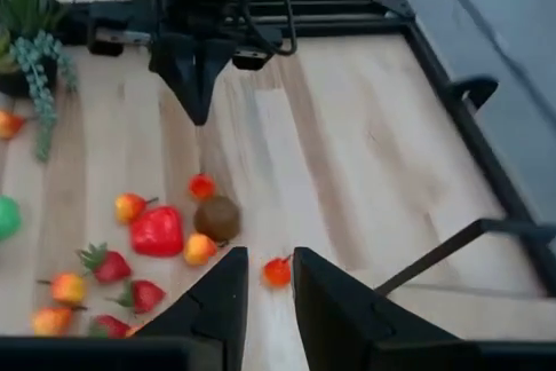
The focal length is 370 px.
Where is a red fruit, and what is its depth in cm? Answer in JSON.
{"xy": [156, 230], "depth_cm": 38.0}
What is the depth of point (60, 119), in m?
0.46
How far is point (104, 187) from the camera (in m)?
0.42
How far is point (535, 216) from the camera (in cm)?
43.6
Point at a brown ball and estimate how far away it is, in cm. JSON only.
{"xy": [219, 212], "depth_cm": 38.8}
